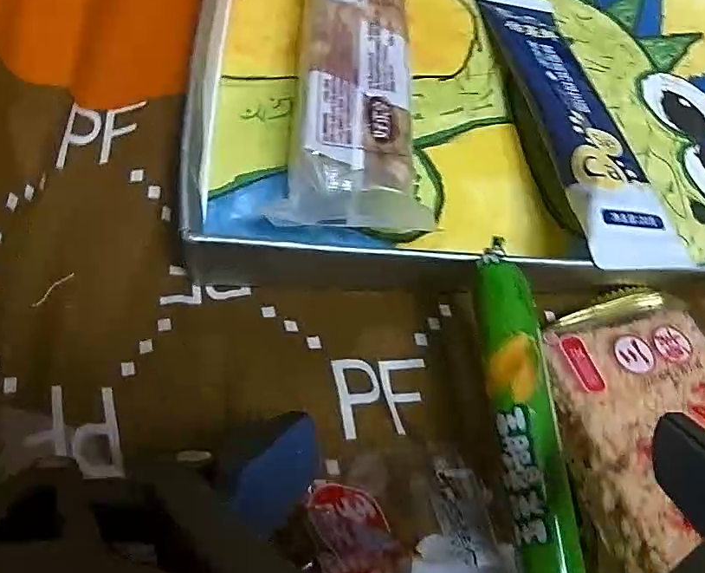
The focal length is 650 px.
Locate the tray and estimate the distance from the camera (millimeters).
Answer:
(195, 150), 196 millimeters

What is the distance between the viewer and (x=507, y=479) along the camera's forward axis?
161mm

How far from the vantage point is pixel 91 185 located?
198 mm

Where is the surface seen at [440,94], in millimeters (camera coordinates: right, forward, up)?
(35, 257, 80)

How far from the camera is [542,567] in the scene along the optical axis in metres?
0.150

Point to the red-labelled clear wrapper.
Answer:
[347, 523]

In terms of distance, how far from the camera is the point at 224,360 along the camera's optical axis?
7.40 inches

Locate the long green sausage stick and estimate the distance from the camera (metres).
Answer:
[526,446], 0.159 metres

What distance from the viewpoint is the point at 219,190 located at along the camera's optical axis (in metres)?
0.217

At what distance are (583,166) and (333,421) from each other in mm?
124

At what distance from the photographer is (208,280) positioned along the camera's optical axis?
0.198 meters

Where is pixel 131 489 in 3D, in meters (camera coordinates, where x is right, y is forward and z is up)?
(-0.034, 0.090, -0.030)

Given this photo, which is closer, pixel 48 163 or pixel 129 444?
pixel 129 444

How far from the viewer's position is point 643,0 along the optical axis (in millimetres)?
326

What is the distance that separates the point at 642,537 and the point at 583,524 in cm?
1.8

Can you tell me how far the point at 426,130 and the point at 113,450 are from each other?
0.544 feet

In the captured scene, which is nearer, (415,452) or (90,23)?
(415,452)

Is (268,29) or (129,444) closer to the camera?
(129,444)

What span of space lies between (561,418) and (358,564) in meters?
0.074

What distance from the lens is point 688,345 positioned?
20.0 cm
